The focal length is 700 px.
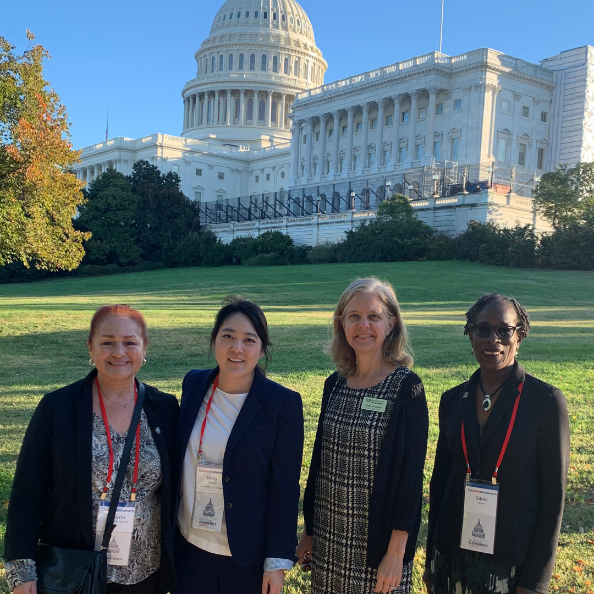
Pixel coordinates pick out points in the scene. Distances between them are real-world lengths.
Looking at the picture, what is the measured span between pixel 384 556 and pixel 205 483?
957mm

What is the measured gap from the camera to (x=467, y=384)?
3.68m

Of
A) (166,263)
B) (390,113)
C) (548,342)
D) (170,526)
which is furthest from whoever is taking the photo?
(390,113)

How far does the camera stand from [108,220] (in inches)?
2020

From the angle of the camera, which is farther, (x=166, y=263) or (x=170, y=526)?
(x=166, y=263)

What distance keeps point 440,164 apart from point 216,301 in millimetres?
40259

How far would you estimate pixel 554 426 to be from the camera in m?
3.29

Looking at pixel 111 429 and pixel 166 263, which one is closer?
pixel 111 429

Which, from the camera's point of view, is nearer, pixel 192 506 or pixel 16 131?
pixel 192 506

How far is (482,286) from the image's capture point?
26.8 m

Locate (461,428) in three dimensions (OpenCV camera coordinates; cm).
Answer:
(84, 67, 353)

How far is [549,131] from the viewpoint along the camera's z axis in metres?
64.5

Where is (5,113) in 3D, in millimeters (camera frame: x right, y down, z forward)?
(-6636, -4192, 15844)

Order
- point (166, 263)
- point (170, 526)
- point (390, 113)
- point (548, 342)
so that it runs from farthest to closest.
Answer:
point (390, 113) > point (166, 263) > point (548, 342) > point (170, 526)

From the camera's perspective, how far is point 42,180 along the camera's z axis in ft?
52.6

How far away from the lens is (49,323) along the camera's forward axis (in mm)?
18344

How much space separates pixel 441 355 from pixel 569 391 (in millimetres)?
3509

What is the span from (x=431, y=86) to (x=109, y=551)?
204 ft

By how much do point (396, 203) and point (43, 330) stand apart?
29349 mm

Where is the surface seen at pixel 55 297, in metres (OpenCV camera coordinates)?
(-10.22, 0.03, 29.41)

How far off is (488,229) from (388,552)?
121 feet

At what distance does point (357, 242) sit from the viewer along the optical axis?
4147 centimetres

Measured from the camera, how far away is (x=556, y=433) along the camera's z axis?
3.29 meters
